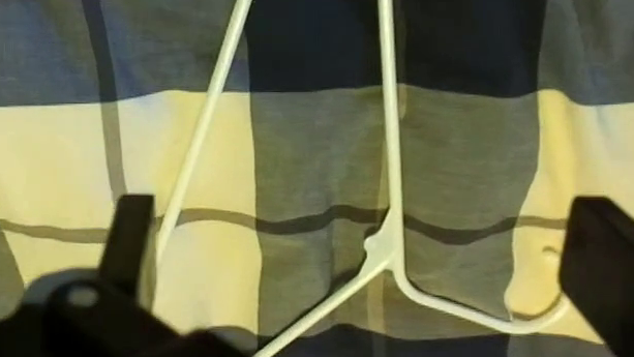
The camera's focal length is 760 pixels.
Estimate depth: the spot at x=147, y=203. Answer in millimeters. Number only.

145

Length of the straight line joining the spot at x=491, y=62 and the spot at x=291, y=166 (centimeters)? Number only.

11.4

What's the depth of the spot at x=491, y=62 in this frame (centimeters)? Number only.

38.1

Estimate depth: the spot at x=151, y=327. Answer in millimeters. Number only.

104

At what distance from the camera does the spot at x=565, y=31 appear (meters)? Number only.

0.378

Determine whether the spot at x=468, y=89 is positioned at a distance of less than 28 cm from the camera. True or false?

False

